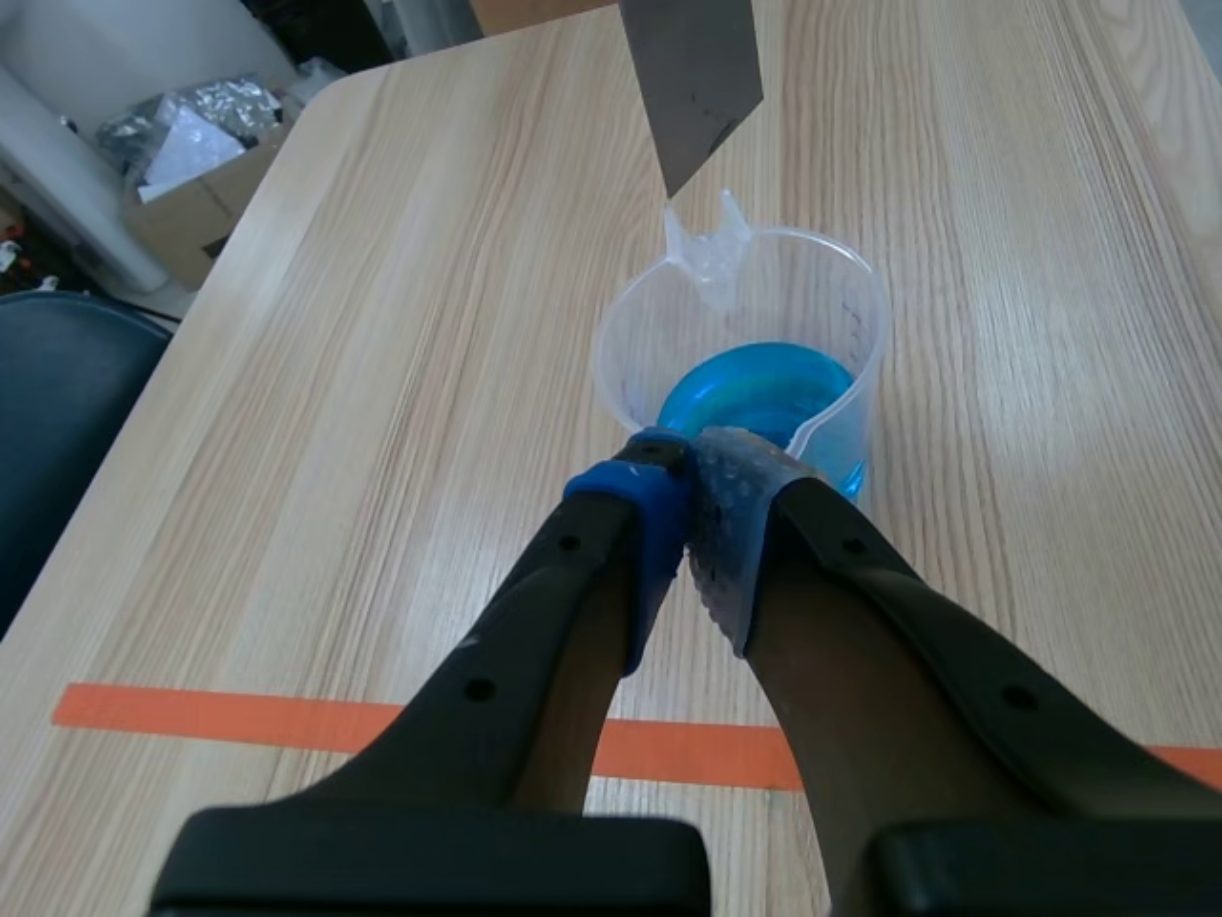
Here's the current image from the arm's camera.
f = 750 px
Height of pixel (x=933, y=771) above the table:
0.188 m
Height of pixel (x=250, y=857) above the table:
0.222 m
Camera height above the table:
0.260 m
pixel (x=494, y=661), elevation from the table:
0.203 m
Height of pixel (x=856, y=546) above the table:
0.182 m
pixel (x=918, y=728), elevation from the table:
0.189 m
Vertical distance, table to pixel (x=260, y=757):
0.000 m
